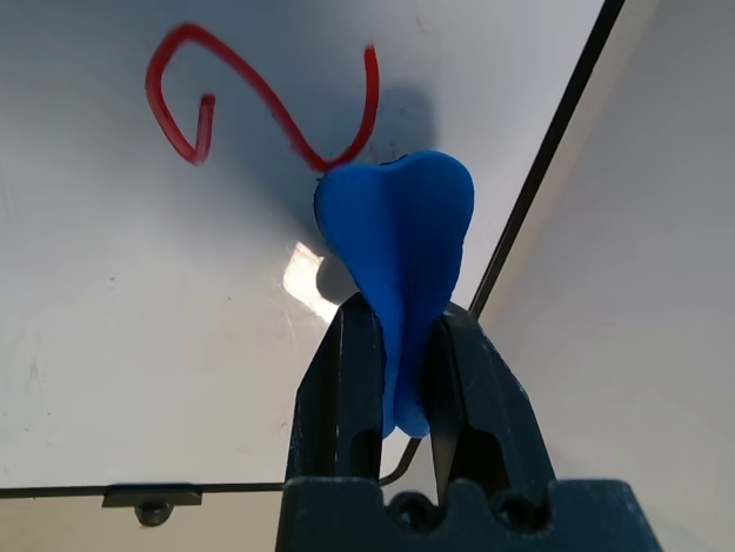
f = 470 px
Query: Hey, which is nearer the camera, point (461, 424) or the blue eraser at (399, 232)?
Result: Point (461, 424)
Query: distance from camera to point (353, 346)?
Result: Approximately 9.4 centimetres
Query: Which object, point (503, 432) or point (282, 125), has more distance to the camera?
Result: Point (282, 125)
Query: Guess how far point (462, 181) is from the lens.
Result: Approximately 10.2 centimetres
